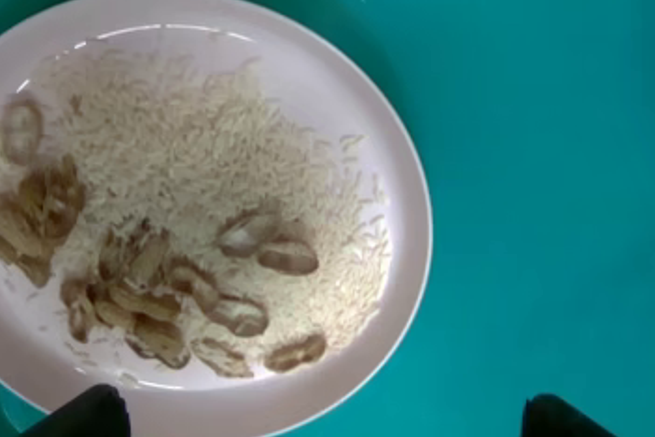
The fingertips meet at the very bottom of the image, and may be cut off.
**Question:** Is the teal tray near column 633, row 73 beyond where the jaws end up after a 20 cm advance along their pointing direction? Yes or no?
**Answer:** No.

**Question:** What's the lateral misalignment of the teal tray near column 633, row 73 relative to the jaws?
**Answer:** 11.8 cm to the right.

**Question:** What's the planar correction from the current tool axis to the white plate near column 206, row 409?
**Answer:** 5.2 cm to the left; 12.4 cm down.

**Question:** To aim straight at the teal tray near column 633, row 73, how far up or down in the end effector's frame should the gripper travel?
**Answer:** 1.5 cm up.

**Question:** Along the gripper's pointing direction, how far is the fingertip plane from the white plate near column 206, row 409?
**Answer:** 12.6 cm.

